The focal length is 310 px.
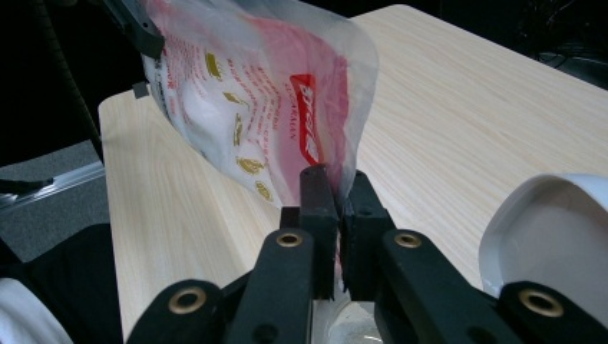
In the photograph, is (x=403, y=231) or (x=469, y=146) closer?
(x=403, y=231)

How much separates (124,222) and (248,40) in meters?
0.266

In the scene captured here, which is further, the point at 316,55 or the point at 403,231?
the point at 316,55

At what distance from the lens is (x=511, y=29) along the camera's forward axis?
4.298 feet

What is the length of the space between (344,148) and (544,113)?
39.9 centimetres

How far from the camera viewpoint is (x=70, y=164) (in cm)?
129.6

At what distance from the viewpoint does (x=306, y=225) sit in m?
0.079

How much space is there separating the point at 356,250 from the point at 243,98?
119 mm

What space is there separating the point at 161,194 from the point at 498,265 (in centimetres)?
32.0

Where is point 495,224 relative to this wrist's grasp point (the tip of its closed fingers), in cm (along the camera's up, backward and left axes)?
(-1.6, -2.2, -7.4)

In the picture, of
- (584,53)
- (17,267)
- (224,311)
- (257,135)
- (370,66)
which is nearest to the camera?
(224,311)

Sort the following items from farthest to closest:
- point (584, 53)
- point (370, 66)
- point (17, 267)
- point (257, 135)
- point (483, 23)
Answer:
point (584, 53) > point (483, 23) > point (17, 267) > point (257, 135) > point (370, 66)

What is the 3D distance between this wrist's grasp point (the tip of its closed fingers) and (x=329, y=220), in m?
0.035

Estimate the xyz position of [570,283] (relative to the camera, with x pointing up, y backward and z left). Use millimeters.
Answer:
(-37, -102, -88)

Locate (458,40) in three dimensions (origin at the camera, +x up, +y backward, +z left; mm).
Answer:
(215, -507, -253)

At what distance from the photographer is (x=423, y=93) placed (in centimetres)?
42.1

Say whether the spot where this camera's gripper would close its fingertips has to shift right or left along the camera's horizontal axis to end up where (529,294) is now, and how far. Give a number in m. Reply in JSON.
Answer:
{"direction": "right", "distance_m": 0.033}

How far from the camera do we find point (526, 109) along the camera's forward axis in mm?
381

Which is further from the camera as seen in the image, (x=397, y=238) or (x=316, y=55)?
(x=316, y=55)

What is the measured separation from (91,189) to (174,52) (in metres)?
1.263

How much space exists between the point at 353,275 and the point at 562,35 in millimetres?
1998

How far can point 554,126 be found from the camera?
0.357 meters

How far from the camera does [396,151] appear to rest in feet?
1.160

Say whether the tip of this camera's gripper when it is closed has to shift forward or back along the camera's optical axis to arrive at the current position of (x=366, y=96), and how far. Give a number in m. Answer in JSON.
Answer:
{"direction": "back", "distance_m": 0.023}

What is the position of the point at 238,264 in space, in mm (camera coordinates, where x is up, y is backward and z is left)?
(-83, -279, 58)

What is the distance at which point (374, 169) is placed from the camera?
338 millimetres

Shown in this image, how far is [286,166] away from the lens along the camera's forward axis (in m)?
0.170
